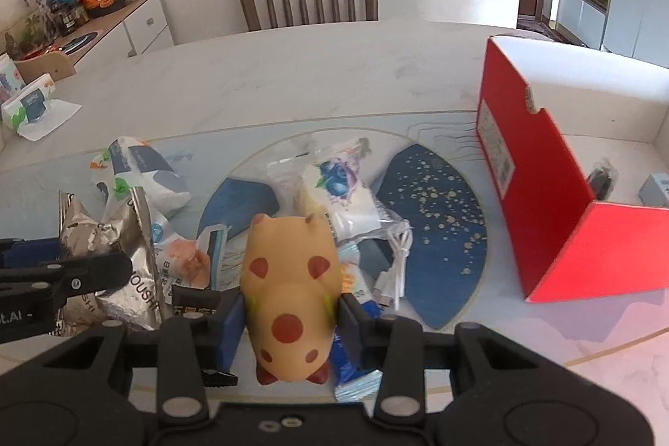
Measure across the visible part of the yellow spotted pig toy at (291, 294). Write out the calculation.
Physical span: about 6.6 cm
Edge pixels: (291, 217), (293, 382)
Apparent span = sqrt((293 - 291)^2 + (382 - 217)^2) = 165 px
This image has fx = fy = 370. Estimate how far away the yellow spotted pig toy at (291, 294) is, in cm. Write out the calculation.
Depth = focal length * physical span / apparent span = 370 * 6.6 / 165 = 14.8 cm
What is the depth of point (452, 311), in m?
0.235
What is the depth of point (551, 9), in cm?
210.0
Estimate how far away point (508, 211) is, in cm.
27.0
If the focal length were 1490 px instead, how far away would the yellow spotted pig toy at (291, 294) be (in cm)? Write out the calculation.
Depth = focal length * physical span / apparent span = 1490 * 6.6 / 165 = 59.6 cm
